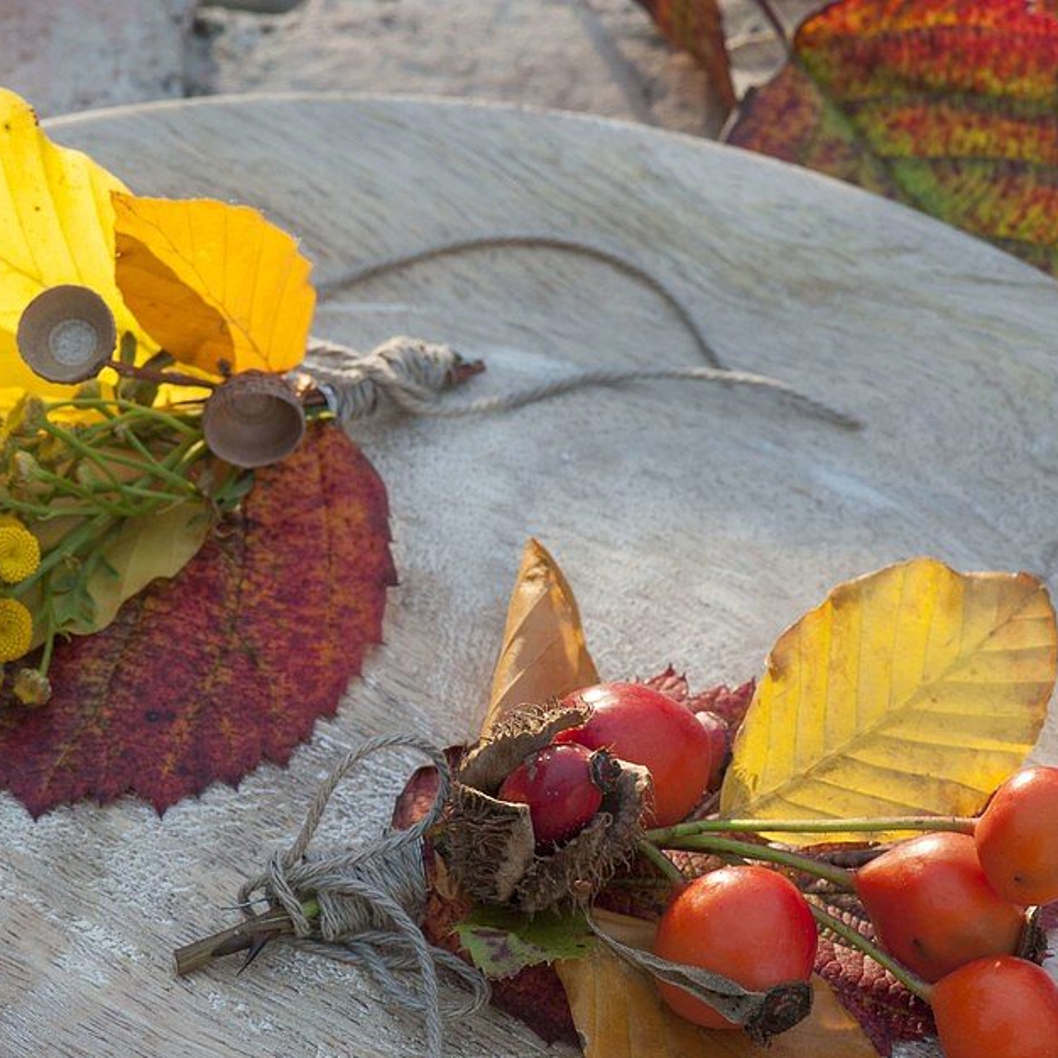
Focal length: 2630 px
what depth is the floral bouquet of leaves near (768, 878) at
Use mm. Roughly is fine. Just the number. 260
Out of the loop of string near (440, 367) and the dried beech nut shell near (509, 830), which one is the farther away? loop of string
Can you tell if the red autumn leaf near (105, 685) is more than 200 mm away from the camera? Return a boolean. true
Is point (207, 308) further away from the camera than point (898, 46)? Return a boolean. false
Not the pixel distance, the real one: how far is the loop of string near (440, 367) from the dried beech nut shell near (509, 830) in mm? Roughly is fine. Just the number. 99
